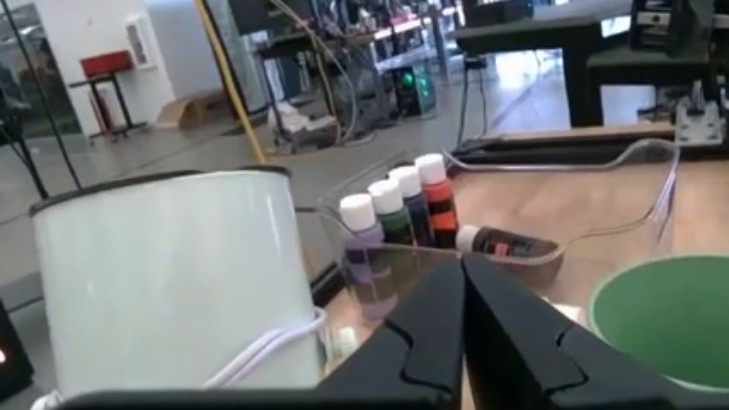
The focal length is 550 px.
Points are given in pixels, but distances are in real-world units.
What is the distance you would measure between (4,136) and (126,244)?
2.653 meters

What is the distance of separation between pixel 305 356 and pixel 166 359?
0.172ft

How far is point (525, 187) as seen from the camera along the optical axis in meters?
0.662

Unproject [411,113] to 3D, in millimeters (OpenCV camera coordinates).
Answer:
(427, -830, 4919)

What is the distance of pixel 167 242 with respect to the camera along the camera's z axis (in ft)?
0.662

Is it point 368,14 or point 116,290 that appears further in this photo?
point 368,14

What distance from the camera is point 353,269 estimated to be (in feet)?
1.478

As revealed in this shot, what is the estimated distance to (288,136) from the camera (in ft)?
15.644

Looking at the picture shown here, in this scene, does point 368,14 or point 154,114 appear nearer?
point 368,14

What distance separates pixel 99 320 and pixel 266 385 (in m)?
0.063

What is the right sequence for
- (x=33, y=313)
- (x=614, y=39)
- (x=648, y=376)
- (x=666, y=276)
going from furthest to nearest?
(x=33, y=313), (x=614, y=39), (x=666, y=276), (x=648, y=376)

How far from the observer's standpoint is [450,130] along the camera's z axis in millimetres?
4161

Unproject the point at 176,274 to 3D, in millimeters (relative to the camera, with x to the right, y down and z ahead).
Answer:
(-66, 25, 202)

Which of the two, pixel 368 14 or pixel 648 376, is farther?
pixel 368 14

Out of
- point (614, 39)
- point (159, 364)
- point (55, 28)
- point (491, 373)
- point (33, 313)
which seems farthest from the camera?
point (55, 28)

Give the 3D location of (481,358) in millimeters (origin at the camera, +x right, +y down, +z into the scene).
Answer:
(18, 24, 86)

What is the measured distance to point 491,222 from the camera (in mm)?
594

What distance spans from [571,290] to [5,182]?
4.580 metres

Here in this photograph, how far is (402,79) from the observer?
489.2 centimetres

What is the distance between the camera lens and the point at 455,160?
774 mm

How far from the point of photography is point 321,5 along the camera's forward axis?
481.5cm

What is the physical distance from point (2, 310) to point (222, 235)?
2.290 metres

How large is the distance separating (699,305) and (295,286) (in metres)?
0.167
